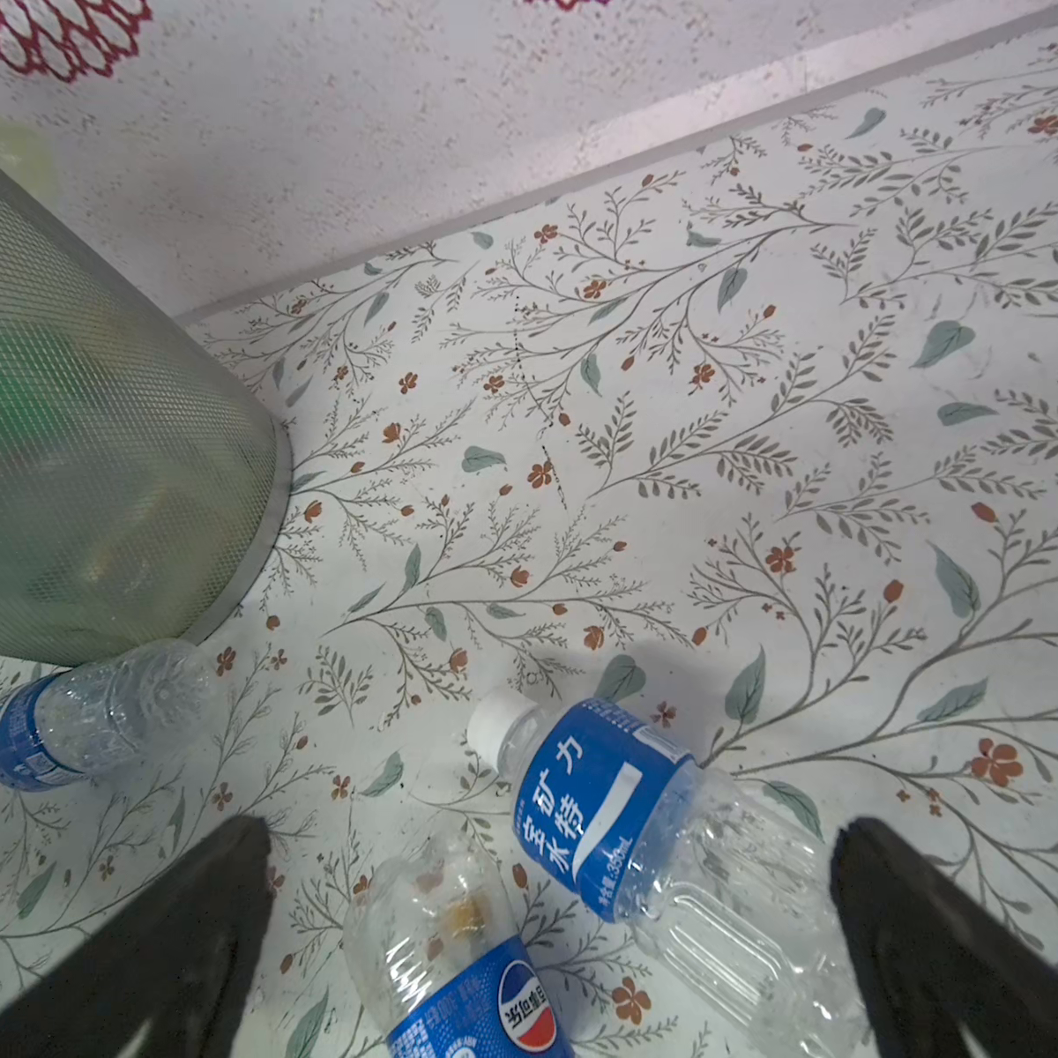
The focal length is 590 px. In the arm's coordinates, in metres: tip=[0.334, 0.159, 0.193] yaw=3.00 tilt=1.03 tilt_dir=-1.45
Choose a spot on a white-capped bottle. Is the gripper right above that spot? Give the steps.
White-capped bottle: pixel (604, 807)
Spot straight below the gripper: (735, 872)
Gap right in the picture: about -0.032 m
Gap up in the picture: about 0.018 m
Picture right, in the arm's axes = (cos(yaw), sin(yaw)) = (cos(3.00), sin(3.00)) = (-0.990, 0.141)
Picture up, in the arm's axes = (-sin(yaw), cos(yaw)) = (-0.141, -0.990)
Move = gap right * picture right + gap up * picture up = -0.032 * (-0.990, 0.141) + 0.018 * (-0.141, -0.990) = (0.029, -0.022) m
New position = tip + move = (0.334, 0.159) + (0.029, -0.022) = (0.363, 0.137) m
Length of the move = sqrt(0.029^2 + (-0.022)^2) = 0.036 m
Lined up (within 0.02 m)? 0.036 >= 0.02, so no
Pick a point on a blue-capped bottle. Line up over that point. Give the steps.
Blue-capped bottle: pixel (450, 970)
Spot straight below the gripper: (735, 872)
Gap right in the picture: about -0.104 m
Gap up in the picture: about -0.031 m
Picture right, in the arm's axes = (cos(yaw), sin(yaw)) = (cos(3.00), sin(3.00)) = (-0.990, 0.141)
Picture up, in the arm's axes = (-sin(yaw), cos(yaw)) = (-0.141, -0.990)
Move = gap right * picture right + gap up * picture up = -0.104 * (-0.990, 0.141) + (-0.031) * (-0.141, -0.990) = (0.107, 0.016) m
New position = tip + move = (0.334, 0.159) + (0.107, 0.016) = (0.441, 0.175) m
Length of the move = sqrt(0.107^2 + 0.016^2) = 0.108 m
Already lined up (within 0.02 m)? 0.108 >= 0.02, so no
